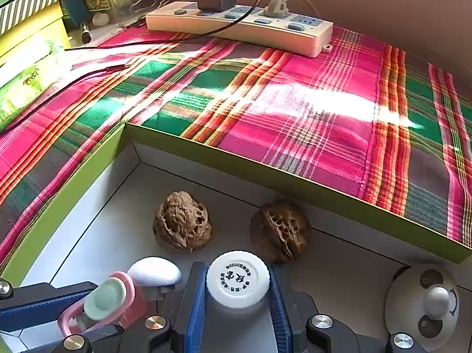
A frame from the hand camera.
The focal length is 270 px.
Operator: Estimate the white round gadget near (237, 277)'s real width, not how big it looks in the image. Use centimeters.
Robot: 2.6 centimeters
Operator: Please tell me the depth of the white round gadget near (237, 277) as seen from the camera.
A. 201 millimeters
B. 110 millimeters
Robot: B.
